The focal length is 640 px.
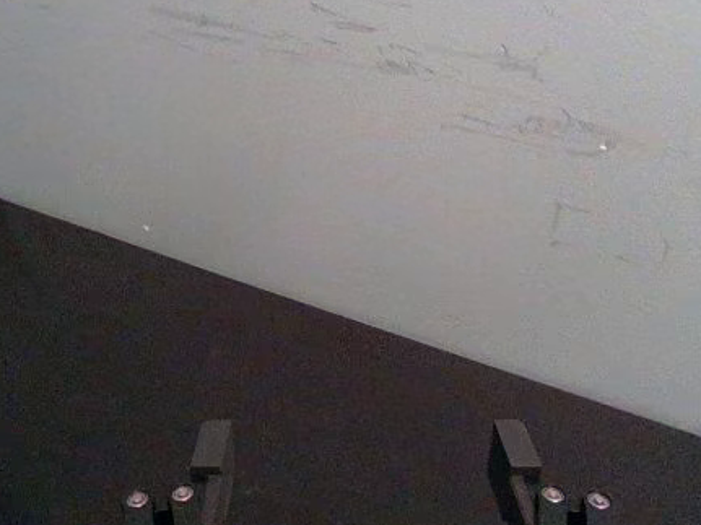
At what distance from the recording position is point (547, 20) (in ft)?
1.070

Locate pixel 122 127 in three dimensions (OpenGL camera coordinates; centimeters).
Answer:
(-14.9, 8.8, -41.1)

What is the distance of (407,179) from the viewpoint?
0.381m

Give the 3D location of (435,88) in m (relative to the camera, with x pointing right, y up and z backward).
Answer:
(0.047, 0.097, -0.354)

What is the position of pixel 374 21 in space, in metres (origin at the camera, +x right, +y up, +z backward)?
(0.013, 0.132, -0.346)

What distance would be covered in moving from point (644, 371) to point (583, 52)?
7.81 inches

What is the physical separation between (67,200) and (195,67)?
14.5cm

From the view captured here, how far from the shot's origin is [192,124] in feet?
1.306

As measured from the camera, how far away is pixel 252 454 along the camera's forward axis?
308mm

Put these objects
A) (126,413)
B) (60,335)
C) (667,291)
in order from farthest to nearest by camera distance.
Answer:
(667,291)
(60,335)
(126,413)

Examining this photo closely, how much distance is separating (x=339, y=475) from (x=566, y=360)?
0.176 metres

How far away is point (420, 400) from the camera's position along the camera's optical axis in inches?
14.51

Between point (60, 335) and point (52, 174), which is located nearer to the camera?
point (60, 335)

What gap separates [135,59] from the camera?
15.28 inches

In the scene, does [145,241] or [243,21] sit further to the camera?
[145,241]

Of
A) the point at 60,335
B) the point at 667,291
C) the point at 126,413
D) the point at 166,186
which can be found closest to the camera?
the point at 126,413

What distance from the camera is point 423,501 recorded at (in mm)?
315

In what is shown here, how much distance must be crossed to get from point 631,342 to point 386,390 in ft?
0.504

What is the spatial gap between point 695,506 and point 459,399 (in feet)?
0.446

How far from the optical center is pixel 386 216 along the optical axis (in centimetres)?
39.4

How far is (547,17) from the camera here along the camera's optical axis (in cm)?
32.6

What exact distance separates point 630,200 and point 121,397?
0.291 metres
